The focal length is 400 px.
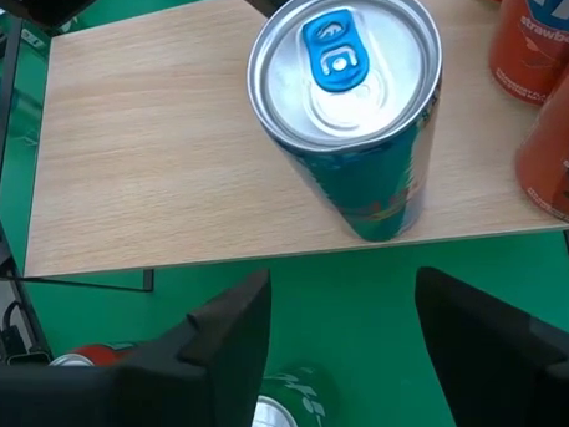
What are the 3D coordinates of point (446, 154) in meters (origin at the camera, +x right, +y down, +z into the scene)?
(0.095, -0.034, 0.231)

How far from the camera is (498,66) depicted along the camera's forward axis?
217 mm

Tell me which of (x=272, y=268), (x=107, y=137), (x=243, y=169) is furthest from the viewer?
(x=272, y=268)

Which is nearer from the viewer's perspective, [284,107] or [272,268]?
[284,107]

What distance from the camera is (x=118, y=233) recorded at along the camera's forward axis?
278 millimetres

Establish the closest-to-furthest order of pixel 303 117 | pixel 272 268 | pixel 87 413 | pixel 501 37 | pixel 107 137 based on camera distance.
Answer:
pixel 87 413
pixel 303 117
pixel 501 37
pixel 107 137
pixel 272 268

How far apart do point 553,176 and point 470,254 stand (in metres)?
0.185

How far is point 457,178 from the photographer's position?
0.226 m

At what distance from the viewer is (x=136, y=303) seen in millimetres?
425

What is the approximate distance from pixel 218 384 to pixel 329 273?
32.0cm

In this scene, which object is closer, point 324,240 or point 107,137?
point 324,240

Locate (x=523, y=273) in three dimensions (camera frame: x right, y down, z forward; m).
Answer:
(0.202, 0.050, 0.328)

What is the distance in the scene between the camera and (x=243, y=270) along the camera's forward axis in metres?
0.401

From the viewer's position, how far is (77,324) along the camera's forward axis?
43.6 centimetres

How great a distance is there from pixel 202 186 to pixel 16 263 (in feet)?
1.105

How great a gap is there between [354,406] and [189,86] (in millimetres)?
293

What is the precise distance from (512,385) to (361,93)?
7.3cm

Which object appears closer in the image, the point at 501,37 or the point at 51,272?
the point at 501,37

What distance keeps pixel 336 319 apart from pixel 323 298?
0.075 ft

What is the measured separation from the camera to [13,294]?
466mm

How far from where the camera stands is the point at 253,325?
8.2cm

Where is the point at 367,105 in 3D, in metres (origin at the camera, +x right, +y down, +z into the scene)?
(0.021, -0.028, 0.102)

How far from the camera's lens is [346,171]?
0.116m
